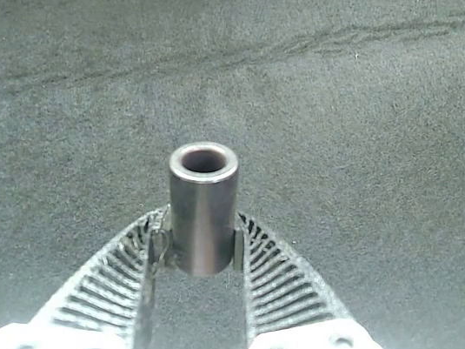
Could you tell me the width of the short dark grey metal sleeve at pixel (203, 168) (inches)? 0.7 inches.
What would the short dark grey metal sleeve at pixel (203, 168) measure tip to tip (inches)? 1.6 inches.
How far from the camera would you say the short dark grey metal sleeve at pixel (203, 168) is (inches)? 4.3 inches.
